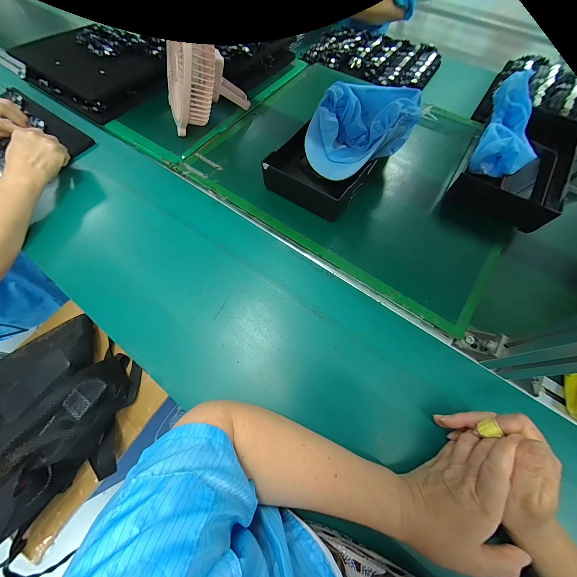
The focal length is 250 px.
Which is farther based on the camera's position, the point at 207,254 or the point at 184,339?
the point at 207,254

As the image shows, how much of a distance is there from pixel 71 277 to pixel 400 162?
65.6 centimetres

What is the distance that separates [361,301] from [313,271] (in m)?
0.094

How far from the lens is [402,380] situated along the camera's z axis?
348 millimetres

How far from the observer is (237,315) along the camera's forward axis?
39.7 centimetres

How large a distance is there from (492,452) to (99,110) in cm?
89.7

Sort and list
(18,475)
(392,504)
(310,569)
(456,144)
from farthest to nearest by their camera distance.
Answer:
1. (456,144)
2. (18,475)
3. (392,504)
4. (310,569)

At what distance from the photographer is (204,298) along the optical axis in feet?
1.342

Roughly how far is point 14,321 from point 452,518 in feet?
3.354

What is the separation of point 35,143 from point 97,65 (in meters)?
0.275

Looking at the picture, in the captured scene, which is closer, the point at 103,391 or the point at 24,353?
the point at 103,391

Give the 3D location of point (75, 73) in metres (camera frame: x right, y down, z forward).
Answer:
(-0.488, -0.494, 0.564)

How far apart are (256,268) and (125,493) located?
0.317 metres

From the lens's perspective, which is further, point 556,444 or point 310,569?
point 556,444

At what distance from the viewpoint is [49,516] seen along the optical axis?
15.91 inches

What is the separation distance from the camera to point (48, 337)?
20.19 inches

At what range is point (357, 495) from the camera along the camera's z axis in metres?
0.251

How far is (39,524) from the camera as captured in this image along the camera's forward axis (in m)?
0.401

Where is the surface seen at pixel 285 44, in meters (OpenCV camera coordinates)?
(-0.008, -0.631, 0.635)

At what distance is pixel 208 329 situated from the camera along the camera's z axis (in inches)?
15.33

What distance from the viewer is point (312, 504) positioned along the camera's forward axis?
0.250 metres

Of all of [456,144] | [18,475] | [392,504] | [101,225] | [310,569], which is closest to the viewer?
[310,569]

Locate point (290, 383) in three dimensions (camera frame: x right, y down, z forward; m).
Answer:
(0.003, 0.138, 0.357)
